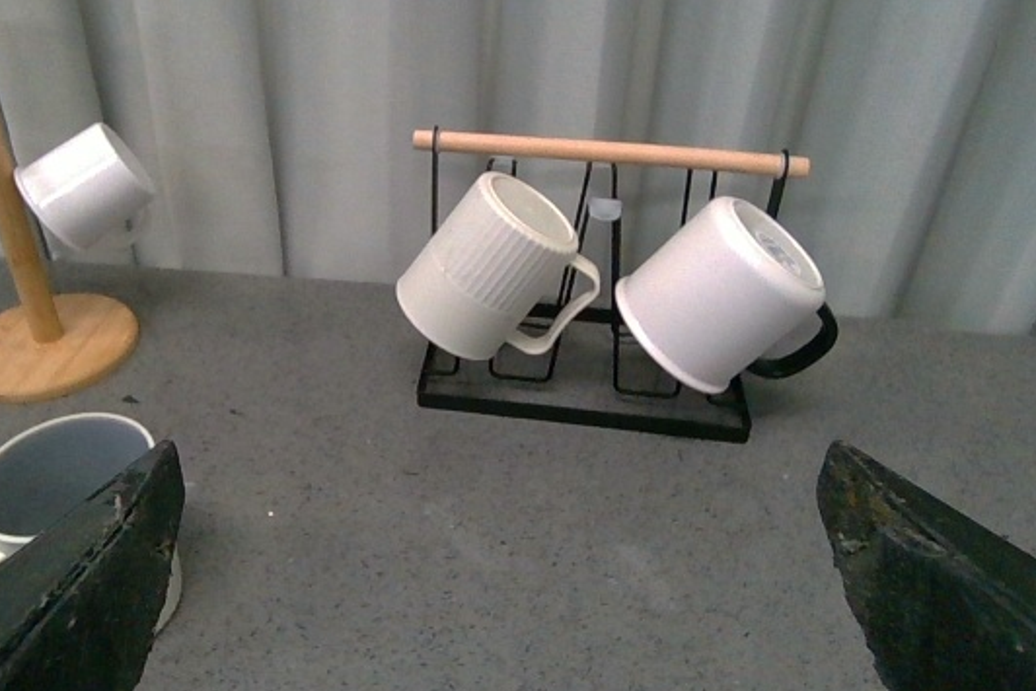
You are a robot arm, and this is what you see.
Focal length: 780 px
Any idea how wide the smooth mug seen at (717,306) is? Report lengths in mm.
108 millimetres
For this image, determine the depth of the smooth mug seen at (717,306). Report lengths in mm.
440 millimetres
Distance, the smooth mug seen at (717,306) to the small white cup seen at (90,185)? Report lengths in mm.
409 millimetres
